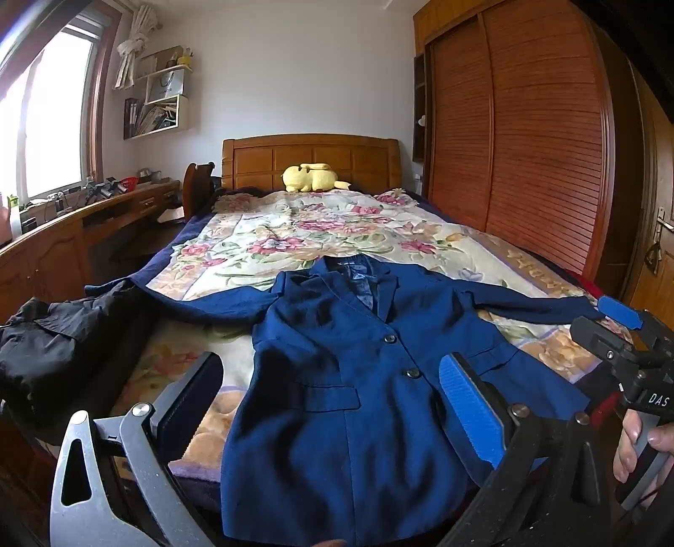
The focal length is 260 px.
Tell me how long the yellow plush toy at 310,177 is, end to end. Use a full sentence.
The longest measurement of the yellow plush toy at 310,177 is around 0.371 m.
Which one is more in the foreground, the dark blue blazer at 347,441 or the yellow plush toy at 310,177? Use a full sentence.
Between the dark blue blazer at 347,441 and the yellow plush toy at 310,177, the one closer to the camera is the dark blue blazer.
